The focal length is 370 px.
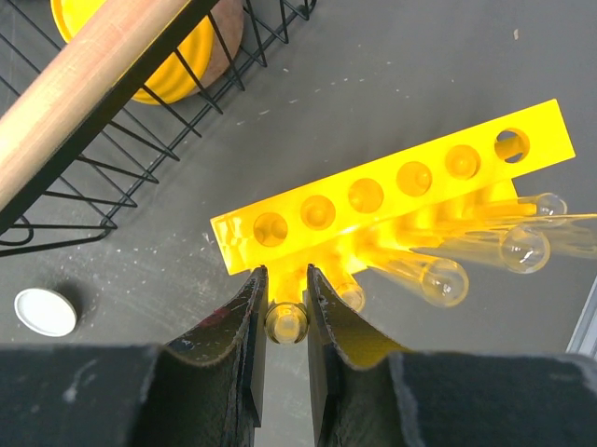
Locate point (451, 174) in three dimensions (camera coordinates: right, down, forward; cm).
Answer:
(9.6, -3.3, 23.0)

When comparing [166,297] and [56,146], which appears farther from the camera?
[166,297]

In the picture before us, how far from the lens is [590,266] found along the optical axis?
1.033ft

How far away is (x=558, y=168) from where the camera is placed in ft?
1.034

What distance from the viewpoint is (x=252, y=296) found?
0.108 meters

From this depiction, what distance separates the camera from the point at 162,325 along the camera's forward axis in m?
0.328

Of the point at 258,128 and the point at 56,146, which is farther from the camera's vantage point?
the point at 258,128

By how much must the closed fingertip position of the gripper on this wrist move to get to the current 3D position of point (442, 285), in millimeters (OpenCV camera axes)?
(56, 1, -18)

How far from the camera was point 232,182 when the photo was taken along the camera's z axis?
32.4 cm

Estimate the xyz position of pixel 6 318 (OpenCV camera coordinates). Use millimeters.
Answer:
(-268, 85, 332)

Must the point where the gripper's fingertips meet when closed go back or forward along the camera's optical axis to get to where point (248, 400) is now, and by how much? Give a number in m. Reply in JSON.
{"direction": "back", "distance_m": 0.078}

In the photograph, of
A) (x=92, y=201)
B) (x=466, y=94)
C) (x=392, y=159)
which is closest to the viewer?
(x=392, y=159)

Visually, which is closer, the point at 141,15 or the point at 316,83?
the point at 141,15

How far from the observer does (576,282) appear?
31.5 centimetres

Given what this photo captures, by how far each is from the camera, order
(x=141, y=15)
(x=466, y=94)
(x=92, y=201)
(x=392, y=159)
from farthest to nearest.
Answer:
(x=466, y=94) > (x=92, y=201) > (x=392, y=159) > (x=141, y=15)

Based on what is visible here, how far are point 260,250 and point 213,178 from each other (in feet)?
0.396

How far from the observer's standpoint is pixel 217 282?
12.80 inches

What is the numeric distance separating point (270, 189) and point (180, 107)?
108 millimetres

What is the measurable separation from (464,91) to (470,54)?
3.3cm

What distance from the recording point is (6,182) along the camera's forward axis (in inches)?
5.21

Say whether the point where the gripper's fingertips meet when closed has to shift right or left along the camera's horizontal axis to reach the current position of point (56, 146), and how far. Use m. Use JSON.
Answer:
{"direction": "left", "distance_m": 0.089}

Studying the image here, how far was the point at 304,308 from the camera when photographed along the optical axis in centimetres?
13.0

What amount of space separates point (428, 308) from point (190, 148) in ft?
0.832

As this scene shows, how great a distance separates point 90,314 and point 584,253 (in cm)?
36.3

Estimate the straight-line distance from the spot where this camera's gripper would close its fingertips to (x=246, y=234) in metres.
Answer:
0.090

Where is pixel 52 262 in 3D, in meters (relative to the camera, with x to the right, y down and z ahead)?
(-0.225, 0.033, 0.331)

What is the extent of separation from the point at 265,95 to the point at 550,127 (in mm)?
218
